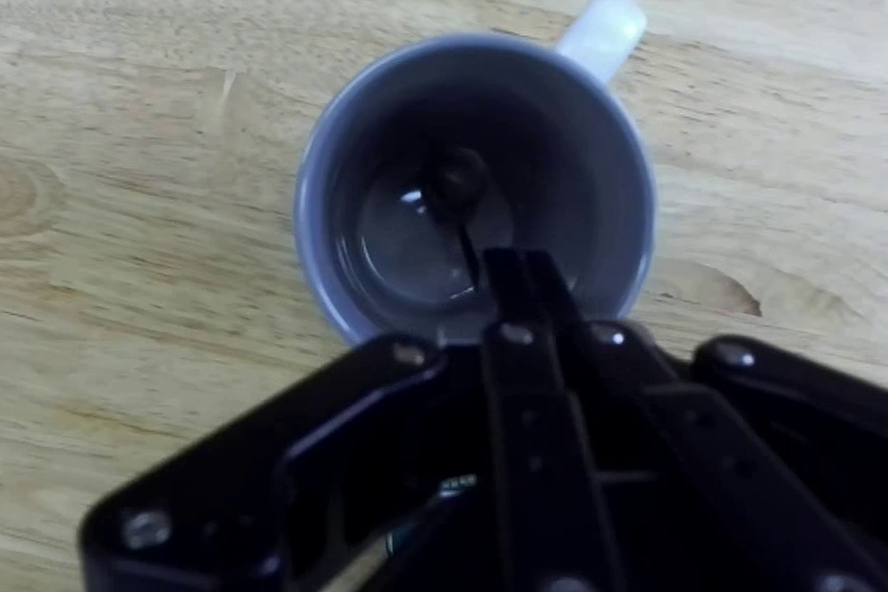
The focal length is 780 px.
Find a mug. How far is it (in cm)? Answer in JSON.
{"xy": [474, 153], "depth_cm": 29.0}
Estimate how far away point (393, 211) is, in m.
0.30
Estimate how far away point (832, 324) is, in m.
0.30
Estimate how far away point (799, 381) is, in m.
0.11
